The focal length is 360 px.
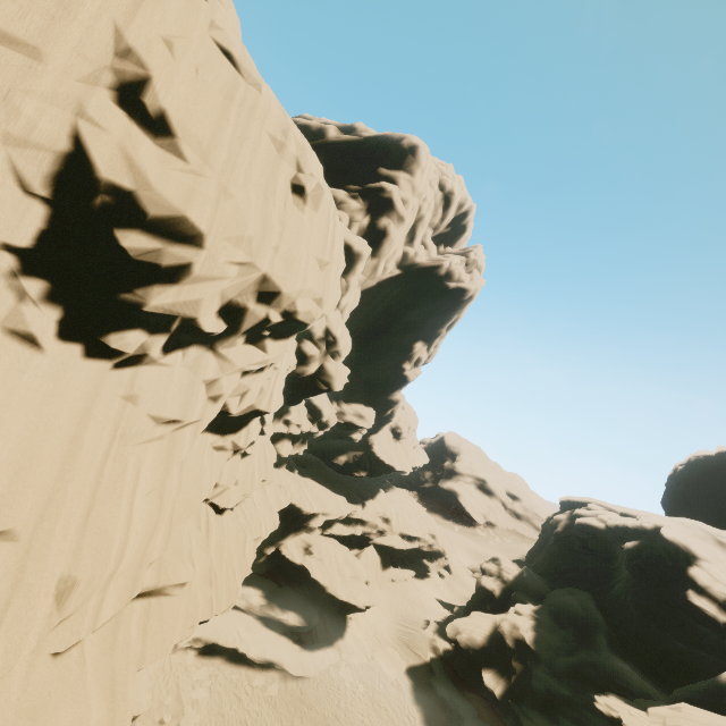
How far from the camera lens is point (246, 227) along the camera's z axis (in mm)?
10250

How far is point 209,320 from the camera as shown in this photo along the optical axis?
33.0ft

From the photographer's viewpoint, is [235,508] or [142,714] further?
[142,714]

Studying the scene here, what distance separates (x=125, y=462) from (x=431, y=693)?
32213 millimetres

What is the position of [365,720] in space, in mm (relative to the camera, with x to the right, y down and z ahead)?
(193, 24402, 24750)

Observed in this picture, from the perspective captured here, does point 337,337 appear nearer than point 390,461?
Yes

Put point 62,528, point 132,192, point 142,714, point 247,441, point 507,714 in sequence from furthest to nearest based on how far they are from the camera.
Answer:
point 507,714 > point 142,714 > point 247,441 > point 132,192 > point 62,528

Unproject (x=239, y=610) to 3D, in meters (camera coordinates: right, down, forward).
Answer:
(-10.15, 20.44, 29.94)

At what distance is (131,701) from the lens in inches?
295

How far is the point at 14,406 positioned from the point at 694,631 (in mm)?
39922

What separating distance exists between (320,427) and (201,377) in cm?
2577

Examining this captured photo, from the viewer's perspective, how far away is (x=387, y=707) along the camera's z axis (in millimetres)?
26172

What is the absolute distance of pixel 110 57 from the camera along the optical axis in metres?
8.29

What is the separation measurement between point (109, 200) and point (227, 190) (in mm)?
3143

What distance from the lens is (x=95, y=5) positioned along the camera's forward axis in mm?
7711

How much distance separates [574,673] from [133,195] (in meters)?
37.2

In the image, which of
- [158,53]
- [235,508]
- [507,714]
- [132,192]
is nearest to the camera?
[132,192]

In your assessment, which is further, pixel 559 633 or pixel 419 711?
pixel 559 633

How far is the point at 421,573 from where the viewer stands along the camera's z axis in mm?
51438

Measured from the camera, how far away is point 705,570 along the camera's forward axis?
85.3 feet

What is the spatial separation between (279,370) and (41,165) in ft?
29.8

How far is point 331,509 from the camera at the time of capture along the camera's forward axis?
38.6 meters

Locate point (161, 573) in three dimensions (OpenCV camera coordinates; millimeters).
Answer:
(-5144, 5376, 9273)
